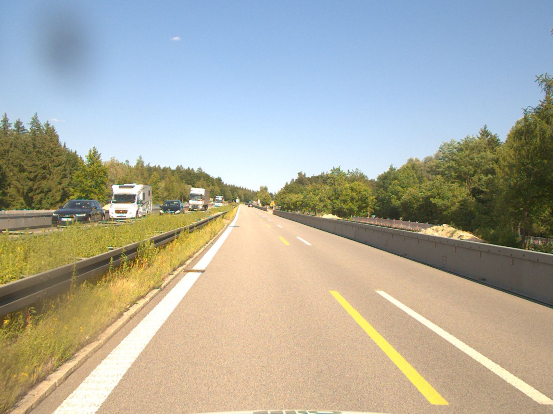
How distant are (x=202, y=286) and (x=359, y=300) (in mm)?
3114

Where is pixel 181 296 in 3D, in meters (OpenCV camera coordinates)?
(-1.60, 1.44, 9.42)

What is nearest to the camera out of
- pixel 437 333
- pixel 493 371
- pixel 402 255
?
pixel 493 371

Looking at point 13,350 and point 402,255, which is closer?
point 13,350

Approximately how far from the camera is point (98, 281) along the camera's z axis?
8611 millimetres

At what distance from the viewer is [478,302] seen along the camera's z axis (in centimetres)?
903

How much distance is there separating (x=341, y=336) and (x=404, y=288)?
13.8 ft

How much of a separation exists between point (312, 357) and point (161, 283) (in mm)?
4817

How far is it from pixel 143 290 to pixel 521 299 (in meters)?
6.25

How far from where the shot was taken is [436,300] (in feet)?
30.5

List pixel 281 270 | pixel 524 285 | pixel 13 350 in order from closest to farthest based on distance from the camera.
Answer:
pixel 13 350 < pixel 524 285 < pixel 281 270

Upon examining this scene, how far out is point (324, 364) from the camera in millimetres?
5501

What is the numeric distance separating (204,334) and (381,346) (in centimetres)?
210

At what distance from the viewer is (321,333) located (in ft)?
22.3

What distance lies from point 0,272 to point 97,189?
69.0m

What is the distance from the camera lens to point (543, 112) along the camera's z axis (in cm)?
2074

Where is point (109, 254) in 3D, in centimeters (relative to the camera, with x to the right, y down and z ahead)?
(-265, 72, 880)

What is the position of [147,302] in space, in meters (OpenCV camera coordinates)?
(-1.99, 1.41, 8.59)

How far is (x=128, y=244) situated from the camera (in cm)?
1082

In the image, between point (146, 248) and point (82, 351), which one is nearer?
point (82, 351)

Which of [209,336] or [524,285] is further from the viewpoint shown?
[524,285]

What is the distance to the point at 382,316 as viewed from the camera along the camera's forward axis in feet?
25.8

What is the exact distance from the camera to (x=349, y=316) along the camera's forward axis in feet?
25.9
